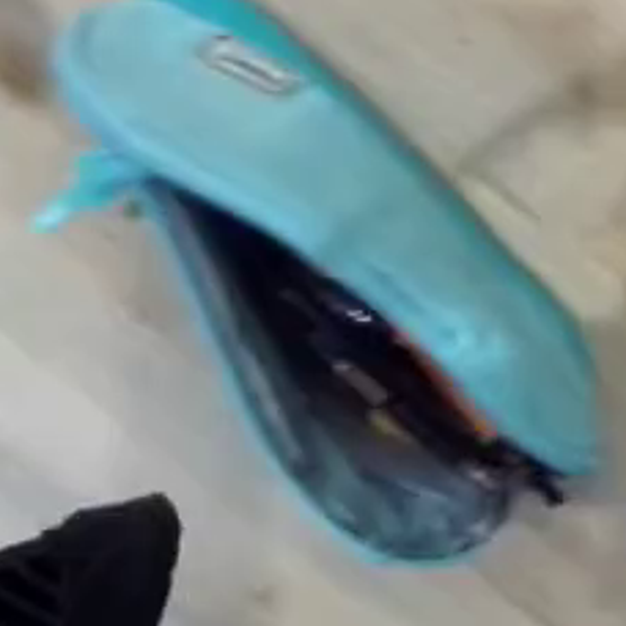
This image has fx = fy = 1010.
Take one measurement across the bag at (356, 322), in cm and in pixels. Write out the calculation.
Real size ≈ 22.2 cm
Opposite edges: (69, 26), (517, 487)
Size in pixels = √((517 − 69)² + (487 − 26)²) = 643 px
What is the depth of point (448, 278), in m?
0.33
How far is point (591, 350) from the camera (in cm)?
39.9
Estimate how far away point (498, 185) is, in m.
0.39
